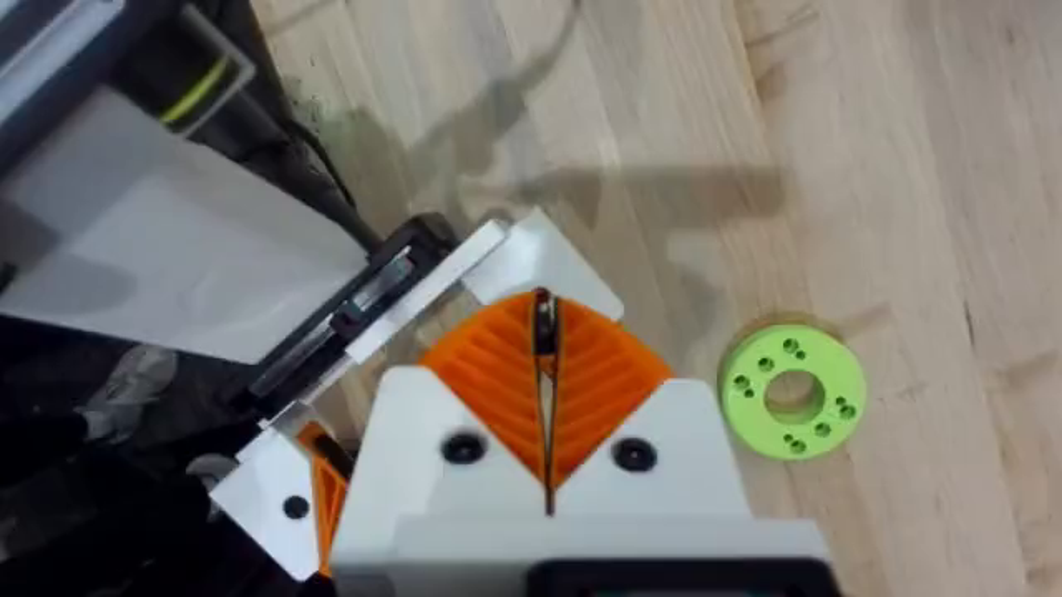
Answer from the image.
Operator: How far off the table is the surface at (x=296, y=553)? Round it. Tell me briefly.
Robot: Its height is 19 cm.
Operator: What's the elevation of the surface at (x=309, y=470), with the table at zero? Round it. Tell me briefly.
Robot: It's 19 cm up.
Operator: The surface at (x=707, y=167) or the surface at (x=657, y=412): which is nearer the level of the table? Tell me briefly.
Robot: The surface at (x=707, y=167) is lower.
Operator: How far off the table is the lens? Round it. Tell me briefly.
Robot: It's 40 cm up.
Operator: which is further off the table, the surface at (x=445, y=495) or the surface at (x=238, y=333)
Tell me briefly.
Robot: It's the surface at (x=445, y=495).
